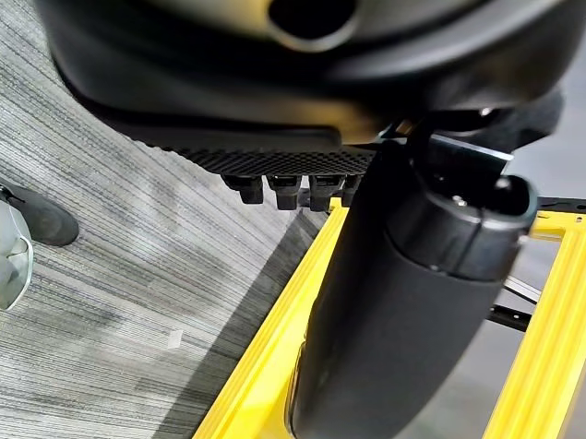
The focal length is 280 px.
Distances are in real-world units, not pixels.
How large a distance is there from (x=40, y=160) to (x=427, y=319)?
0.599 m

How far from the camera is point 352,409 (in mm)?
74

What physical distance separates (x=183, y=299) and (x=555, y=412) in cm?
62.3

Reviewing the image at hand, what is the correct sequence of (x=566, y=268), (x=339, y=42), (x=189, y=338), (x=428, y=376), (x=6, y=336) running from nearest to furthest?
(x=339, y=42)
(x=428, y=376)
(x=566, y=268)
(x=6, y=336)
(x=189, y=338)

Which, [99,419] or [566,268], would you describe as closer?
[566,268]

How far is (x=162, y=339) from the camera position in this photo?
0.619m

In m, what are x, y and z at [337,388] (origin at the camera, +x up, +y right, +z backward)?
(-0.045, 0.012, -0.072)

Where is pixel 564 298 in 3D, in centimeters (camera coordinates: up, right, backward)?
(-8.4, 28.9, -28.0)

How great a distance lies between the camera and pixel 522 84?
0.043 meters

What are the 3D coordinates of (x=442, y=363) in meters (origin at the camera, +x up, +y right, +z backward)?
(-0.034, 0.035, -0.062)

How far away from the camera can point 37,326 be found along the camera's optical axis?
19.44 inches

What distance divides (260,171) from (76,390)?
685mm

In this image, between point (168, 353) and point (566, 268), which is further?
point (168, 353)

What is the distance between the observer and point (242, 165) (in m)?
0.094

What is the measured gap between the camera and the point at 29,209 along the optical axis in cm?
45.1

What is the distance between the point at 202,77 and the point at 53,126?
57.0cm

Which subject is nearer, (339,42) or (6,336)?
(339,42)

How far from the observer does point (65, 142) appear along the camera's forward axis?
1.573 ft

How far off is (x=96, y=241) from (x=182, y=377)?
1.217 feet

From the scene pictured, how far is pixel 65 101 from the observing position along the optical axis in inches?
18.60

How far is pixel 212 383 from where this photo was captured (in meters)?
0.711

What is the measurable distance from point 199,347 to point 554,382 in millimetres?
652

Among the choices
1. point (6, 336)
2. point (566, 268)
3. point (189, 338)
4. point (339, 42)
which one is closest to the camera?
point (339, 42)
